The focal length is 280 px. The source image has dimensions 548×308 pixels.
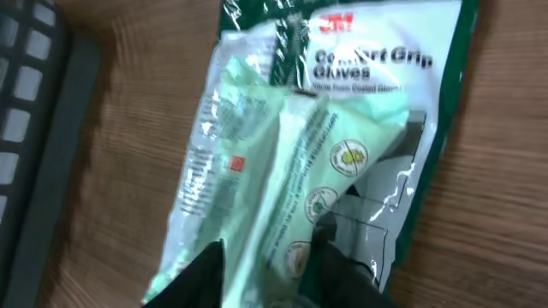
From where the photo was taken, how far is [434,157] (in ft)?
0.34

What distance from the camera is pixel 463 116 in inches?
4.32

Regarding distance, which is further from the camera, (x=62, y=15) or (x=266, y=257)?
(x=62, y=15)

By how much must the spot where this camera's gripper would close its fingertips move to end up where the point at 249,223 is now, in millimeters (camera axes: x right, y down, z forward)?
(-8, -9, 5)

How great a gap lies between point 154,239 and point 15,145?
15.0 cm

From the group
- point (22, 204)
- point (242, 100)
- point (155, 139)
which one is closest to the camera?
point (242, 100)

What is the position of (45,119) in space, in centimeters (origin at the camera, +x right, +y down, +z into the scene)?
(-19.9, -3.0, 24.3)

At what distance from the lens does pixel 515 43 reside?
10.5 centimetres

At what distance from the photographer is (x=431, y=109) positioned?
0.10 metres

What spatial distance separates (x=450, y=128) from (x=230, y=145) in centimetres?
8.8

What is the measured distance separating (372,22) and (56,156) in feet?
0.95

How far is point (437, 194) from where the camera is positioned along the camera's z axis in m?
0.11

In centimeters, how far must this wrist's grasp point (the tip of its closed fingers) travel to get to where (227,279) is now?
2.1

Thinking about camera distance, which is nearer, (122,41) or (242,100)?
(242,100)

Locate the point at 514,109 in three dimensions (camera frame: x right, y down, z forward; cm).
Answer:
(9.0, -1.6, 10.2)

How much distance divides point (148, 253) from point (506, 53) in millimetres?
226

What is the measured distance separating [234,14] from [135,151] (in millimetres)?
131

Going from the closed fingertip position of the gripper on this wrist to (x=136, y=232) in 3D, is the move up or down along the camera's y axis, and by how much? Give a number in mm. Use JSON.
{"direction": "down", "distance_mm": 24}

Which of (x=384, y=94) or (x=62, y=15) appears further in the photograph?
(x=62, y=15)

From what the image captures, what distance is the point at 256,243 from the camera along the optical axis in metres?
0.10

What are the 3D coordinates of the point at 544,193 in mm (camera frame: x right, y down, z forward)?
(93, 14, 94)

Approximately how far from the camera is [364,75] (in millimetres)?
118

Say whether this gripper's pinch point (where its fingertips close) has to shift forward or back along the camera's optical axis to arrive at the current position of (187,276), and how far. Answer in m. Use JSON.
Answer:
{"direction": "back", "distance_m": 0.028}

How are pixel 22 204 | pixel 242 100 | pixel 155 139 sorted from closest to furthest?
pixel 242 100 < pixel 155 139 < pixel 22 204

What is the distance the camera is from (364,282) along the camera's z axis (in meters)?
0.07

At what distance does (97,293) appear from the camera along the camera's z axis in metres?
0.22

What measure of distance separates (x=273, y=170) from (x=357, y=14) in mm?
83
